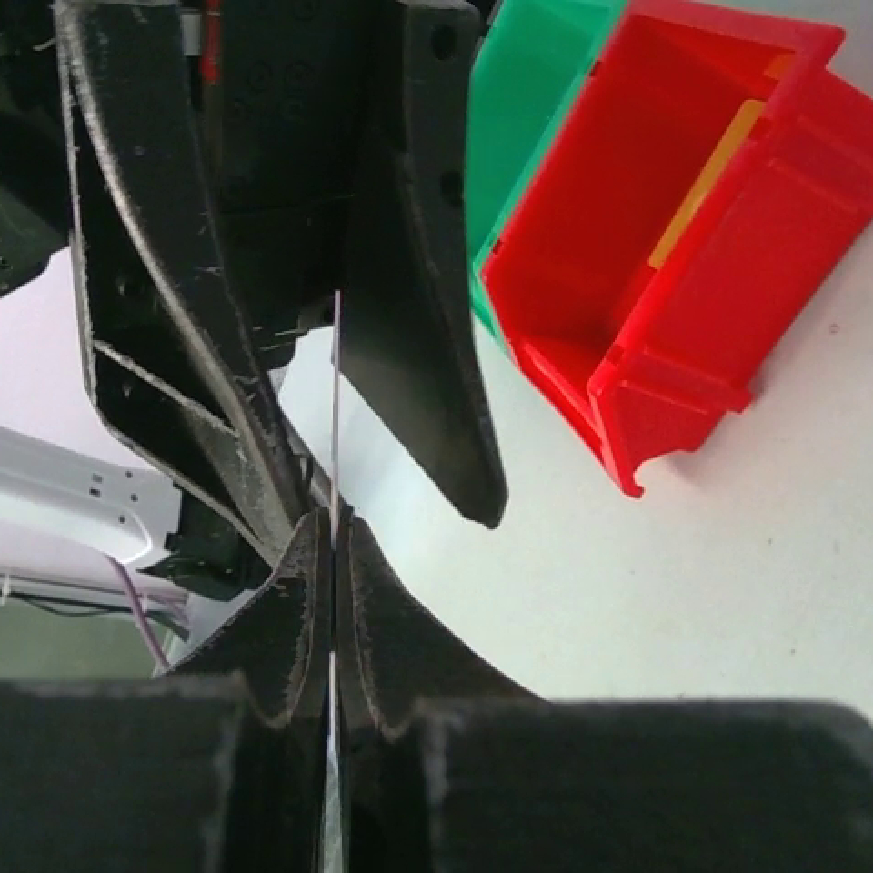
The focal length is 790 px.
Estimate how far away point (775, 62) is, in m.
0.279
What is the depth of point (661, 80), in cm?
35.1
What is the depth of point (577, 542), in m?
0.405
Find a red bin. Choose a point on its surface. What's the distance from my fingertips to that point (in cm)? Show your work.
Where the fingertips would meet: at (334, 526), depth: about 14.9 cm
Red bin: at (628, 346), depth: about 29.4 cm
Ahead = object depth - fingertip depth = 29.4 - 14.9 = 14.5 cm
Right of the fingertips: about 10.9 cm
Down from the fingertips: about -5.1 cm
Total distance = sqrt(ahead^2 + right^2 + down^2) = sqrt(14.5^2 + 10.9^2 + (-5.1)^2) = 18.8 cm
